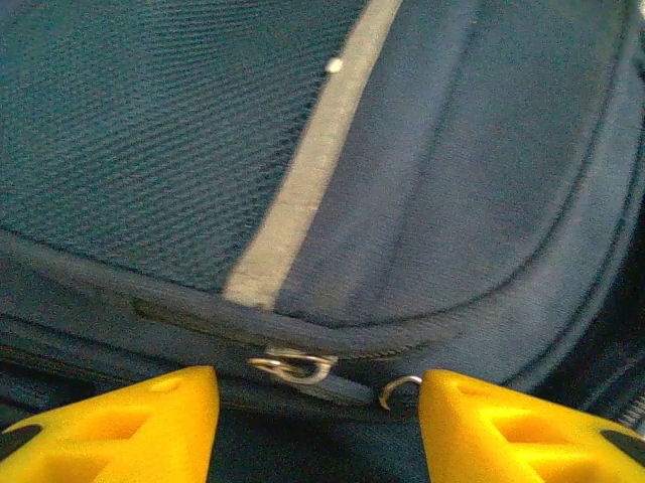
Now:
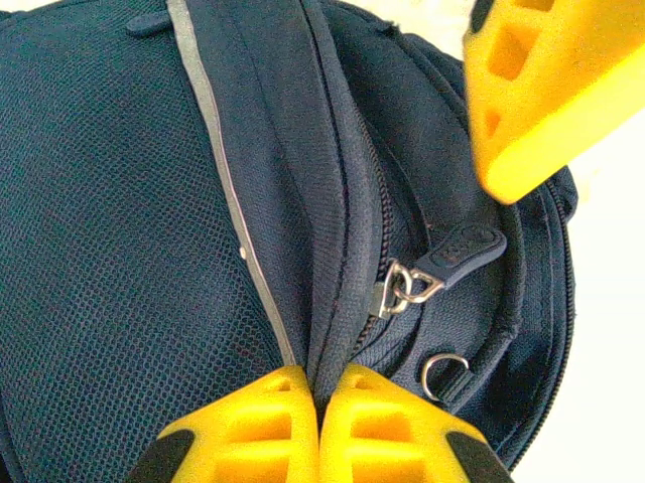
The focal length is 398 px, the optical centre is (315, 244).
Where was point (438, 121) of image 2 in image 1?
out of view
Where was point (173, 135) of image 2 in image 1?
out of view
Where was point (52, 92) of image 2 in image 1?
out of view
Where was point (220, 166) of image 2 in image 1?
out of view
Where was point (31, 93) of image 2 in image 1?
out of view
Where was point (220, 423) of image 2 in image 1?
on the gripper
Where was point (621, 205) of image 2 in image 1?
out of view
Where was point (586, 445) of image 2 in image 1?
out of view
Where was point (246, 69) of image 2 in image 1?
out of view
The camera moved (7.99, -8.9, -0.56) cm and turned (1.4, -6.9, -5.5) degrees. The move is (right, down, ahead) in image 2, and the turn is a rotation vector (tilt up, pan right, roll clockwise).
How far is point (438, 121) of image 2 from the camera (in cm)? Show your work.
Match in image 1: out of view, so can't triangulate
Estimated depth ≈ 12.7 cm
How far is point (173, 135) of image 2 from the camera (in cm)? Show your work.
Match in image 1: out of view, so can't triangulate
Estimated depth ≈ 14.4 cm
